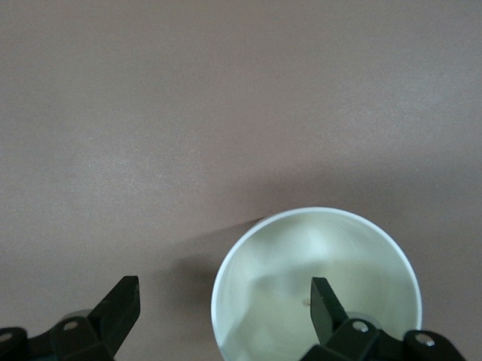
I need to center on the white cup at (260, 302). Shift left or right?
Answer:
Right
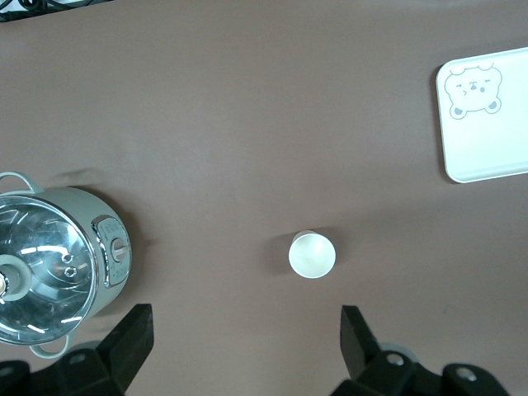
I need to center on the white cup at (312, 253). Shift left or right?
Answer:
Right
